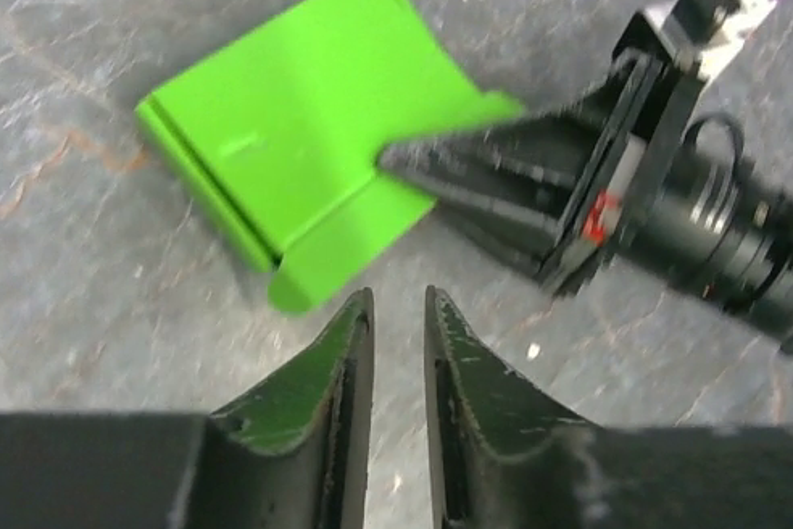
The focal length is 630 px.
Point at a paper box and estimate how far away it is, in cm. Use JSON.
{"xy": [303, 141], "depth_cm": 25.2}
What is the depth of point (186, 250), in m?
0.260
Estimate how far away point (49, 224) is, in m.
0.238
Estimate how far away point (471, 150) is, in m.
0.259
